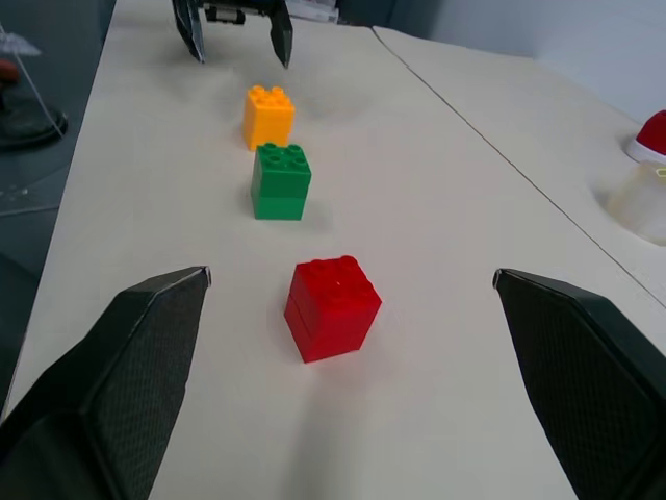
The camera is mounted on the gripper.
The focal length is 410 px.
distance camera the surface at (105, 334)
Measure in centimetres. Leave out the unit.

6.3

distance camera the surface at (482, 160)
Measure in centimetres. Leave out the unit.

41.0

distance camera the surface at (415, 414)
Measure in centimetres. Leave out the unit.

18.8

